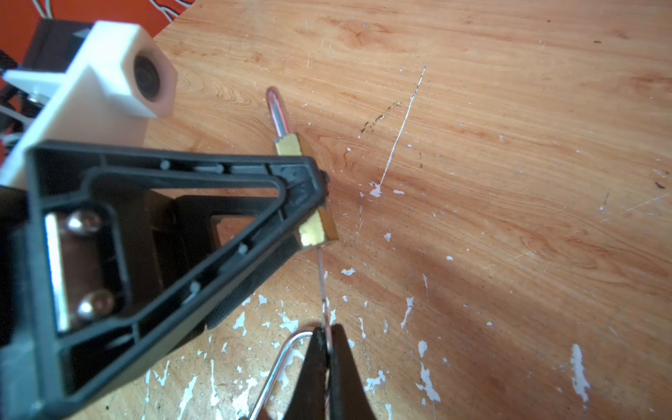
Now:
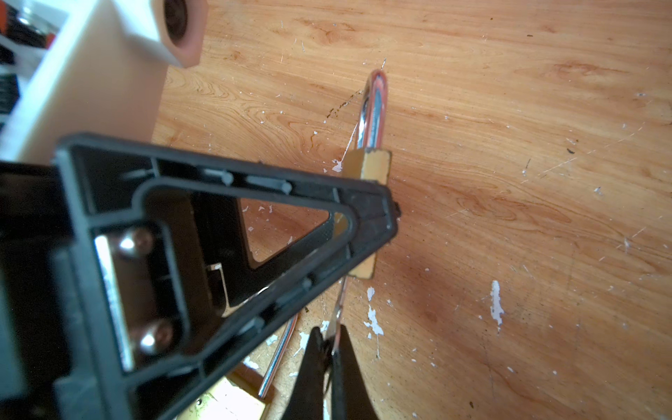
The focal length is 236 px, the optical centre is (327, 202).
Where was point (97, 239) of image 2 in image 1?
moved
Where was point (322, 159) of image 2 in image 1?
[358, 181]
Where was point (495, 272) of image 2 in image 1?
[575, 334]
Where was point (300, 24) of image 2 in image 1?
[327, 24]
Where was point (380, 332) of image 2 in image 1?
[437, 398]
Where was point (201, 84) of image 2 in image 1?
[220, 88]
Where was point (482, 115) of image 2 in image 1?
[545, 136]
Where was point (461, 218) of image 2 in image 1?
[527, 262]
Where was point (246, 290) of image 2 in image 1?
moved
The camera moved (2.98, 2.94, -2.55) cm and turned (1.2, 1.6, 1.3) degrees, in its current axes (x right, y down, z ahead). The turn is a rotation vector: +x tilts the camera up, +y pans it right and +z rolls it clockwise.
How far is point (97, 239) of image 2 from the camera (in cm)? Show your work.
In image 1: it moved, so can't triangulate
Estimated depth ≈ 5.0 cm
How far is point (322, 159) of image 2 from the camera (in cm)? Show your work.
In image 1: (358, 181)
Lens distortion: small
With the camera's turn undone = (358, 181) rotated by (-1.2, -1.6, -1.3) degrees = (351, 185)
Disparity in x = 351 - 322 = 29 px
Pixels from centre = 351 - 327 = 24 px
Depth = (focal length × move right - pixels from centre × move ahead) / disparity = (236 × 2.98 - 24 × (-2.55)) / 29 = (703.28 - (-61.2)) / 29 = 764.48 / 29 = 26.4 cm
